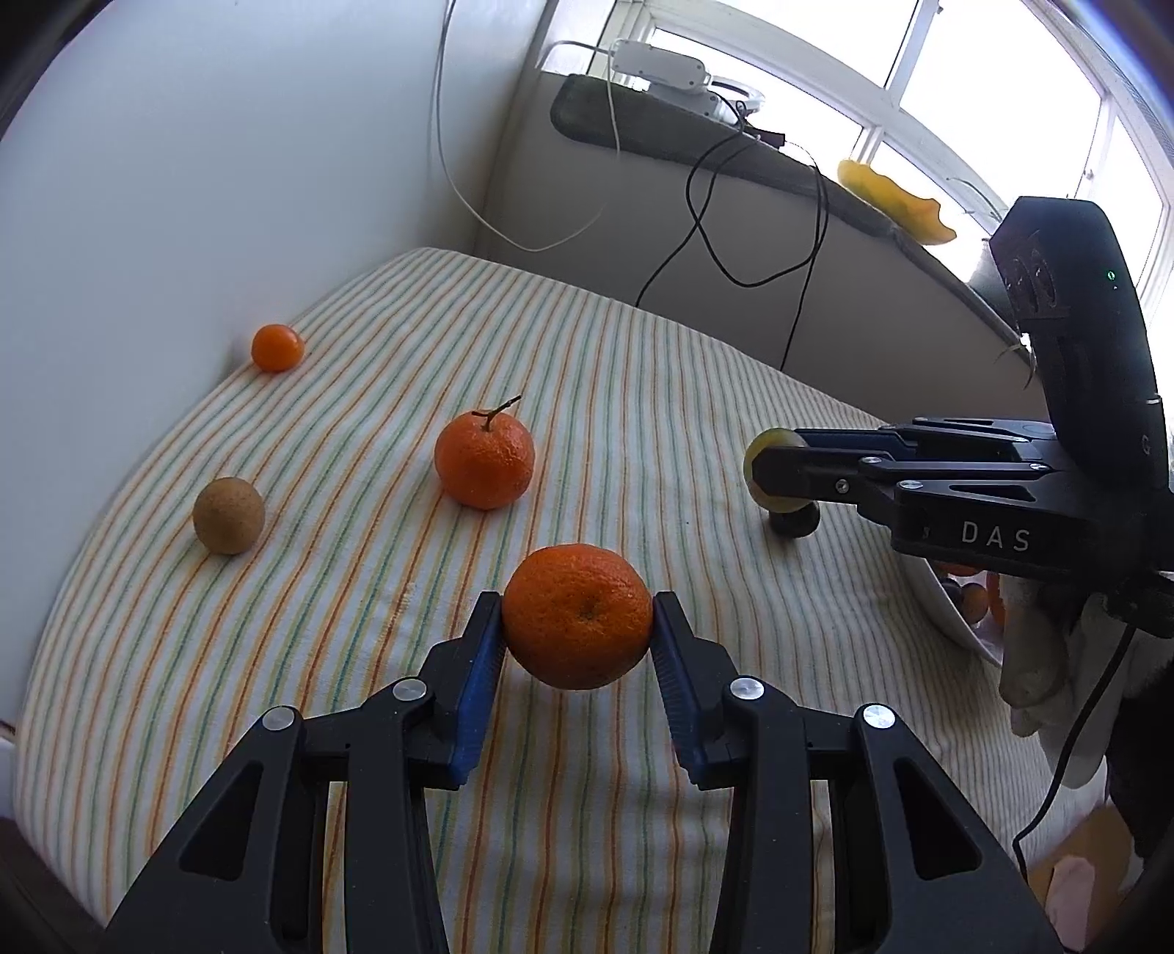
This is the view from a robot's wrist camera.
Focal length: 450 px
(1) I'm curious how wide the orange located at <577, 610> is. (in cm) A rough figure will do. Number only.
Solution: 4
(2) What's the camera depth reading for the orange located at <577, 610> in cm? A rough figure will do. Number only.
Solution: 10
